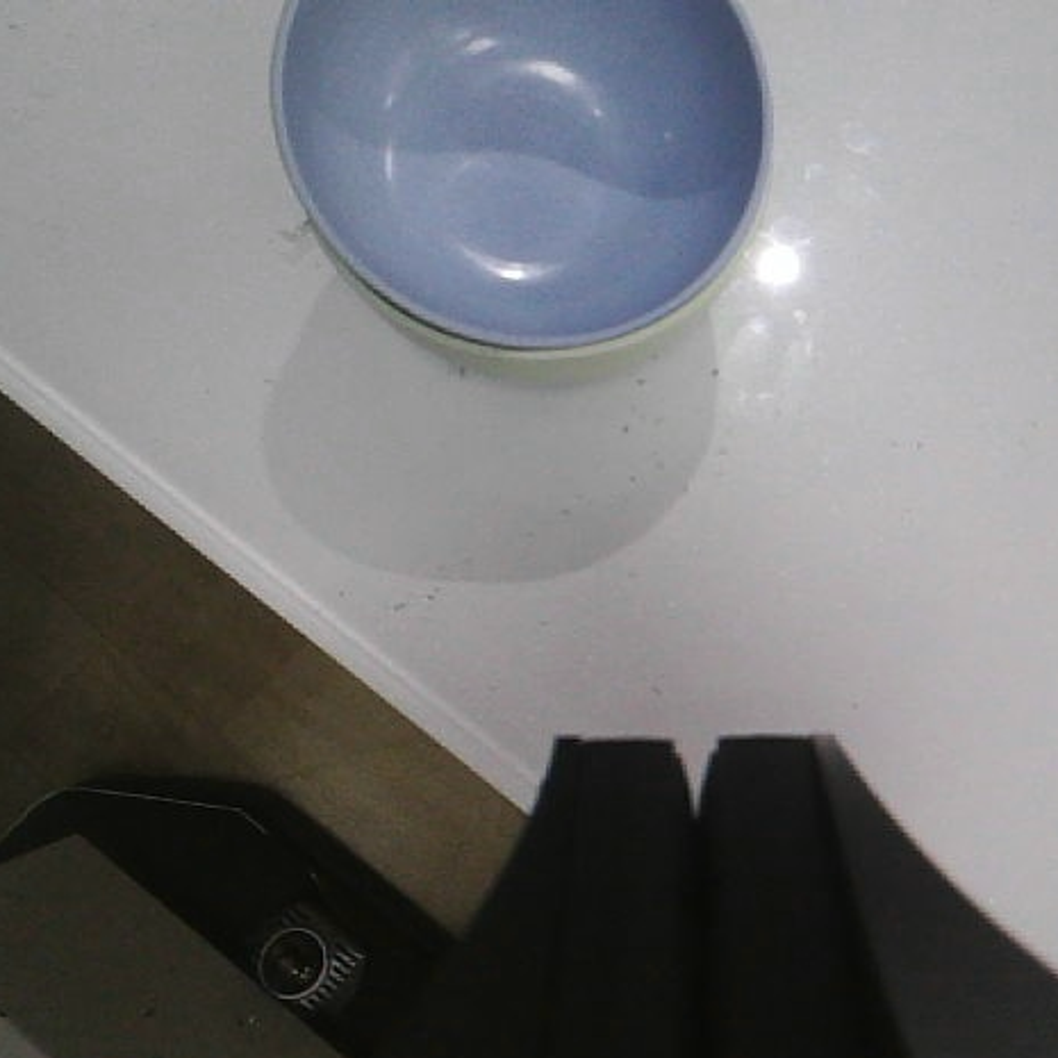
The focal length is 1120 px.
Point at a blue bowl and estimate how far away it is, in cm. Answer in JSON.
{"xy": [533, 171], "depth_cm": 36.6}
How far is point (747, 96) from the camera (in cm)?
33.3
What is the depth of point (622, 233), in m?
0.361
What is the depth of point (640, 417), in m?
0.361
